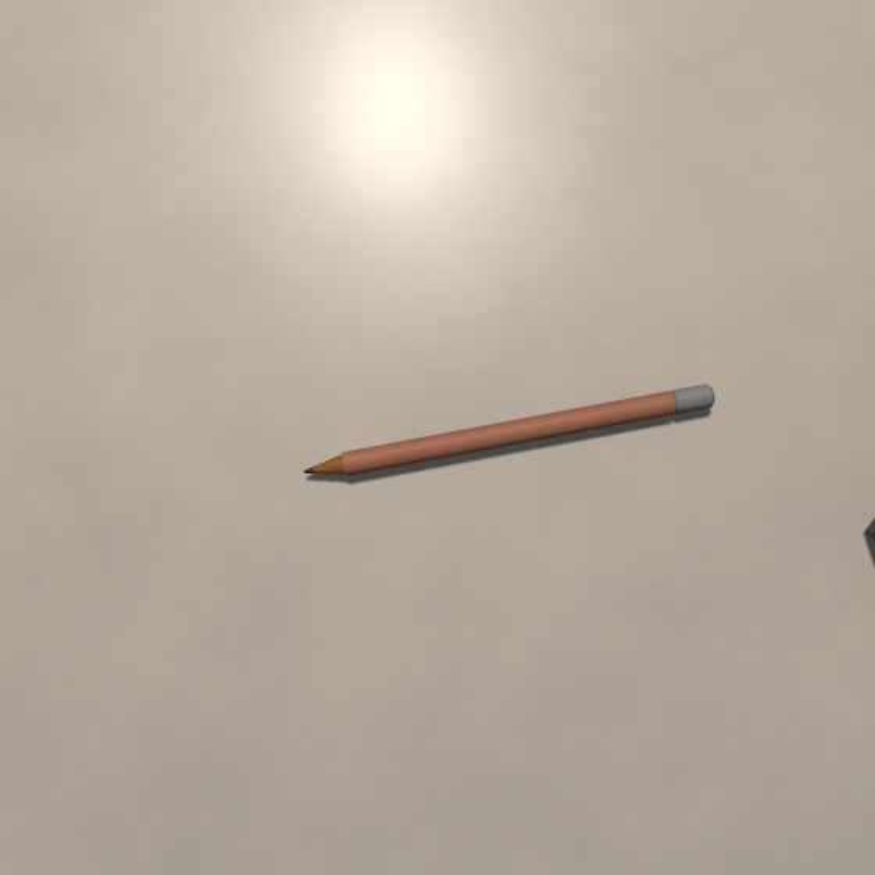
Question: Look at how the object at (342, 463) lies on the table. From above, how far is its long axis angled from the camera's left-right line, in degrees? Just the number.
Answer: 11

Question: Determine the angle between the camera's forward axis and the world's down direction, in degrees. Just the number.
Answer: 3

